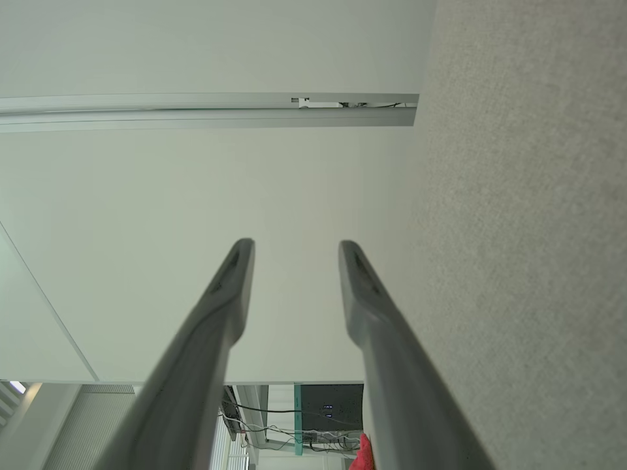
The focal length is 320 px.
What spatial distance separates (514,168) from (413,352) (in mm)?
157

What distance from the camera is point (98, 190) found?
711 millimetres

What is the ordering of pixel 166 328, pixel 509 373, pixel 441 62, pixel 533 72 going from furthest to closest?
1. pixel 166 328
2. pixel 441 62
3. pixel 509 373
4. pixel 533 72

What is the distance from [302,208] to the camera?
0.768 meters

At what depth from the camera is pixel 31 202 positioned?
71.4 cm

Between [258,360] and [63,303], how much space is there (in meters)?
0.625

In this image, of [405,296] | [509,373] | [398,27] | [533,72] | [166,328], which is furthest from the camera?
[166,328]

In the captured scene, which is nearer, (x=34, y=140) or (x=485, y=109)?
(x=485, y=109)

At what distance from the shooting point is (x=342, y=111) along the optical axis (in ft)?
2.145

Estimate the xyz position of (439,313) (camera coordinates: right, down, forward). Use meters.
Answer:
(0.108, 0.067, 0.280)

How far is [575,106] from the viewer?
0.469 feet

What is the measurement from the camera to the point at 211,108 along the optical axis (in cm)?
63.8

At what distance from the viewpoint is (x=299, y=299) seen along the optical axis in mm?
938

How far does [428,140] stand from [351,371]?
3.429ft

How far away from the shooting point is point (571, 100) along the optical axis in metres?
0.144

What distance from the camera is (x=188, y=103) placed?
0.620 m

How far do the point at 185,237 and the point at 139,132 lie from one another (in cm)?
27.1

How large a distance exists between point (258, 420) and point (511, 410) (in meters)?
1.619

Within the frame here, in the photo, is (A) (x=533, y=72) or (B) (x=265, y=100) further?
(B) (x=265, y=100)

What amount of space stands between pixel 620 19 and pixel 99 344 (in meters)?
1.292

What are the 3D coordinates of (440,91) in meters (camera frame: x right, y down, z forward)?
(0.110, -0.125, 0.278)

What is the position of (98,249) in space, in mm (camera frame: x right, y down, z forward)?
(-558, 36, 800)

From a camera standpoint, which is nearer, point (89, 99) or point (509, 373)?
point (509, 373)
